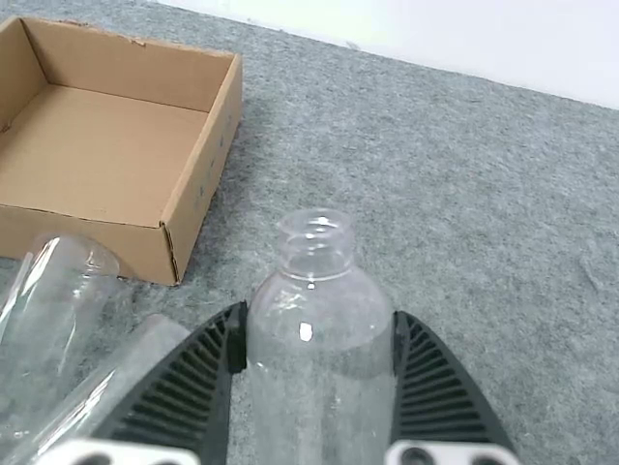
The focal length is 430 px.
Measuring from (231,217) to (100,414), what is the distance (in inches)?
5.18

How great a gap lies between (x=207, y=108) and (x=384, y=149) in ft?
0.46

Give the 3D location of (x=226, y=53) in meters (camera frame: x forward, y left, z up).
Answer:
(0.299, 0.063, 0.123)

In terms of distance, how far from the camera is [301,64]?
1.309ft

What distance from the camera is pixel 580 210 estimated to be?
12.94 inches

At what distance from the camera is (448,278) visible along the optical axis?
273mm

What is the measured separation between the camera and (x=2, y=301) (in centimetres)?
22.5

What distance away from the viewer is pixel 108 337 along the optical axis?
22.1 cm

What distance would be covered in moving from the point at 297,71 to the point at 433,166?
0.500 feet

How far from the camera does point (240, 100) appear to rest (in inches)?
12.64

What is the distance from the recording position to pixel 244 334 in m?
0.13

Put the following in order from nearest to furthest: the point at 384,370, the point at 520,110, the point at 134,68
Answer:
the point at 384,370 < the point at 134,68 < the point at 520,110

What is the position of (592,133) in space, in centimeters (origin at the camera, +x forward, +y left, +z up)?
(39.6, -24.7, 9.1)

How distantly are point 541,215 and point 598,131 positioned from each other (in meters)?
0.15

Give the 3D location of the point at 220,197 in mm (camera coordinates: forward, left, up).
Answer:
(288, 66, 24)

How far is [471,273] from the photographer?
0.28m

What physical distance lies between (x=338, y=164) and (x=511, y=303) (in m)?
0.15

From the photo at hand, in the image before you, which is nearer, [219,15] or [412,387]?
[412,387]

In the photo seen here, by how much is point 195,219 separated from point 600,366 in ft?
0.81

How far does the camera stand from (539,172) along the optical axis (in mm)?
349

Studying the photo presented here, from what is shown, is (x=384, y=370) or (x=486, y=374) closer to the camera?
(x=384, y=370)

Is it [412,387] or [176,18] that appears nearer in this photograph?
[412,387]

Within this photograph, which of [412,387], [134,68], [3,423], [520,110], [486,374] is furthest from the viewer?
[520,110]
